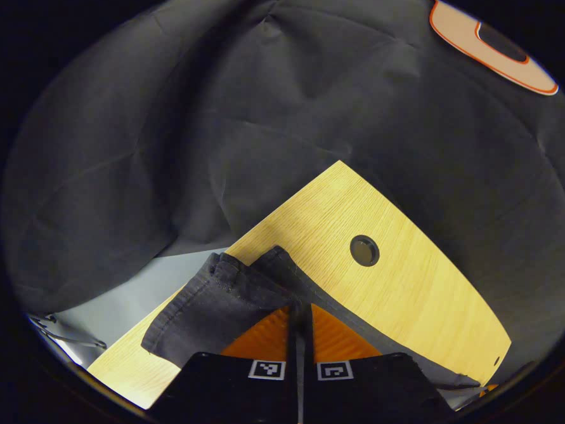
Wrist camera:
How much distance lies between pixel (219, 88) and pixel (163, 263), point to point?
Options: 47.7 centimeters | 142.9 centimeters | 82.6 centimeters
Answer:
82.6 centimeters
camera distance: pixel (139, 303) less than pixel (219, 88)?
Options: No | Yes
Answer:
No
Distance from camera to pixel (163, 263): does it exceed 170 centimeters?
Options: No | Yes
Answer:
No
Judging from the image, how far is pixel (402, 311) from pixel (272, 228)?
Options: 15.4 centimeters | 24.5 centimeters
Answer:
24.5 centimeters
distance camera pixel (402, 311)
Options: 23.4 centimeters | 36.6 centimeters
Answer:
23.4 centimeters
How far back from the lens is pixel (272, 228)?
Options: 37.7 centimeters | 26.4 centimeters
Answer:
26.4 centimeters
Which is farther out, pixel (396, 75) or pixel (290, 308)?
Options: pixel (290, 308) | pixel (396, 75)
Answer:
pixel (396, 75)
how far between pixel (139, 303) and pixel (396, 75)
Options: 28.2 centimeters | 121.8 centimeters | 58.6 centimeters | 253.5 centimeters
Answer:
121.8 centimeters
